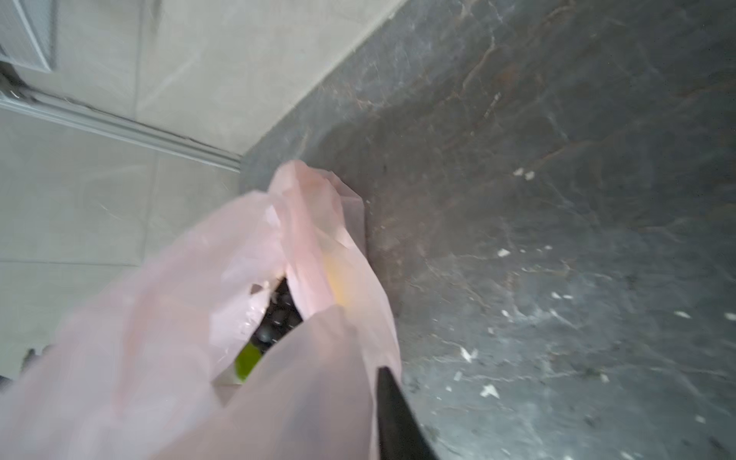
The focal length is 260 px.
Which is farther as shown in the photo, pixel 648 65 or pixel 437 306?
pixel 437 306

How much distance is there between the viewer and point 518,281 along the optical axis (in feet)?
0.571

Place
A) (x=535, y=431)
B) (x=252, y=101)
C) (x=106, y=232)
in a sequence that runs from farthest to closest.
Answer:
1. (x=106, y=232)
2. (x=252, y=101)
3. (x=535, y=431)

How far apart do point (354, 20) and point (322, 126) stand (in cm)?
13.0

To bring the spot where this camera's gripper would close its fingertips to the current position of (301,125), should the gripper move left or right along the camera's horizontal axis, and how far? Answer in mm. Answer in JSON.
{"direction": "left", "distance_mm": 86}

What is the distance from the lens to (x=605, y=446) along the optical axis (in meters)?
0.136

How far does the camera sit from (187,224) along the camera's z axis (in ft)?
2.170

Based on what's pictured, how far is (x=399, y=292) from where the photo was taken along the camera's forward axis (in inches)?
9.71

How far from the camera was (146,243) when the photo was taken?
0.604 m

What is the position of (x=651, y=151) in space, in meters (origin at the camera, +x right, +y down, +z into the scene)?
(0.158, -0.038, 0.136)

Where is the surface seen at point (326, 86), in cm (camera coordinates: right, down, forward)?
(-4.1, -20.4, 39.3)

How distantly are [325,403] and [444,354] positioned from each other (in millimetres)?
165

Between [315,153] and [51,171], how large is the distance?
55.8 centimetres

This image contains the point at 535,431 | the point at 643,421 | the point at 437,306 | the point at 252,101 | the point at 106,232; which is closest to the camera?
the point at 643,421

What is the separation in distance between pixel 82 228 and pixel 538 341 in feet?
2.554

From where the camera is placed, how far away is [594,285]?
14.6 cm

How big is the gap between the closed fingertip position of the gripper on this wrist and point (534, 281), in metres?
0.141

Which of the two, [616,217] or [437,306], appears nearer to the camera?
[616,217]

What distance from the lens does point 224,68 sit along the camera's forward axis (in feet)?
1.395

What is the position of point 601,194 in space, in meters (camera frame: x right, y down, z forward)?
(0.143, -0.019, 0.148)

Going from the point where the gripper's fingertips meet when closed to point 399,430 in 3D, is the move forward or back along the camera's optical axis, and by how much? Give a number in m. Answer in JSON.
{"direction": "back", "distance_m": 0.032}

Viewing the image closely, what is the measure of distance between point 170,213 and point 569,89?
76.0 cm

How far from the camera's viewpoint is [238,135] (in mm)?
625

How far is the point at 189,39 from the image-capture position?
37.5 centimetres

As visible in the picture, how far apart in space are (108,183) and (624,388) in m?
0.826

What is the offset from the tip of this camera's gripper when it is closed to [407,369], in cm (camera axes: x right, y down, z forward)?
(5.0, 6.6, 13.5)

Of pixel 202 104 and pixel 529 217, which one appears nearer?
pixel 529 217
